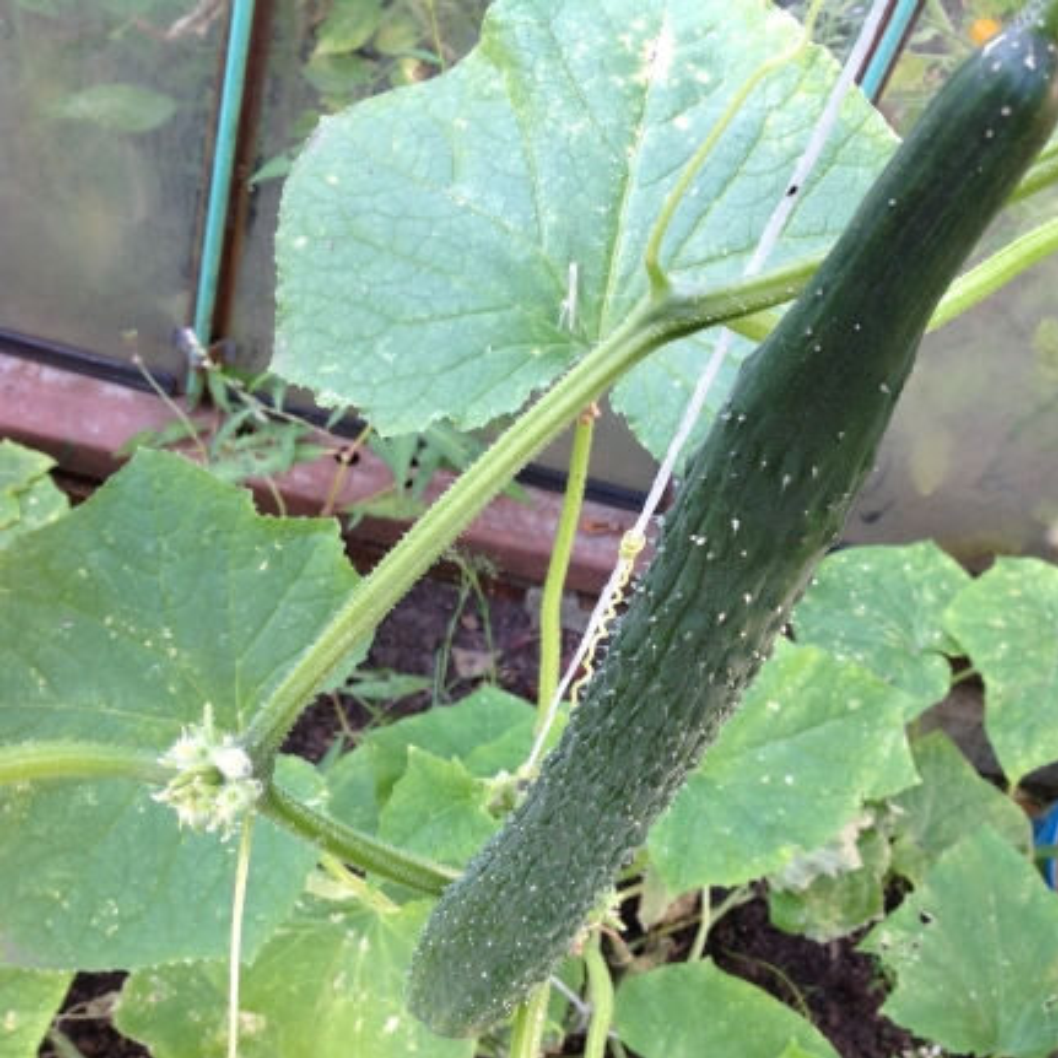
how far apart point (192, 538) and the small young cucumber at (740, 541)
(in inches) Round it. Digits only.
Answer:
8
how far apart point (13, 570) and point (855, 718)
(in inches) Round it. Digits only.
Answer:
12
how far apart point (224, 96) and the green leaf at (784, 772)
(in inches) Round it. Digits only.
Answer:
16
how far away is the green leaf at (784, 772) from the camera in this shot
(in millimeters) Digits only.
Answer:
641
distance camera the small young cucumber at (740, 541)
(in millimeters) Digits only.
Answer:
378
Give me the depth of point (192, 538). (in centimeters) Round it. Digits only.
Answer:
51
